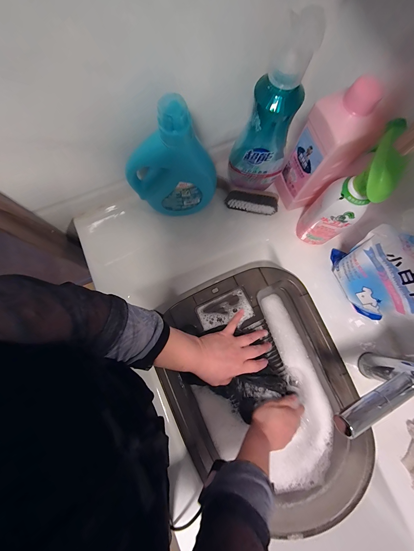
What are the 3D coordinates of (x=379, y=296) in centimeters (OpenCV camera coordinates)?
(29.0, 3.6, 40.1)

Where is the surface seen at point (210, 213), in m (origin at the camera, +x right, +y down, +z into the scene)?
(0.008, -0.136, 0.523)

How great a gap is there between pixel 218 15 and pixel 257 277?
1.275 ft

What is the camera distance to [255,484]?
0.333 m

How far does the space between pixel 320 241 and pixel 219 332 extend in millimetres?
272

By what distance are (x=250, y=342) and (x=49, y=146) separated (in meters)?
0.456

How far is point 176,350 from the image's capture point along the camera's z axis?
37.9 cm

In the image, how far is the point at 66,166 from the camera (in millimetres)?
386

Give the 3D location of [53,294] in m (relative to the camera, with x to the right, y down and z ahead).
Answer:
(-0.167, 0.021, 0.259)

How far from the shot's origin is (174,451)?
42.6 cm

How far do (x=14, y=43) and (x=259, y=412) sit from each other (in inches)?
23.82

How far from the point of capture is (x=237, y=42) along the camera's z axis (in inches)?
13.17

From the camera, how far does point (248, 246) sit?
51.3 cm

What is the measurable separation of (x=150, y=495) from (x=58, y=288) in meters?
0.220

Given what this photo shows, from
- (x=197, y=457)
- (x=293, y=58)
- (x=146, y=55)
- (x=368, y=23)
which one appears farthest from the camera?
(x=197, y=457)

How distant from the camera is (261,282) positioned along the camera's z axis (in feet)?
1.590

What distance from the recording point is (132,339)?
0.330 m

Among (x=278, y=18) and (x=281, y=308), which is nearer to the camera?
(x=278, y=18)

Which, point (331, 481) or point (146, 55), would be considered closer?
point (146, 55)

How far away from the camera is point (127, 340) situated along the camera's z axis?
0.326m

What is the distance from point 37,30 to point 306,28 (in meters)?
0.266

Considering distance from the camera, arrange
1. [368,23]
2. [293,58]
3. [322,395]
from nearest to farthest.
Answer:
[293,58] → [368,23] → [322,395]

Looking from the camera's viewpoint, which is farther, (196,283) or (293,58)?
(196,283)
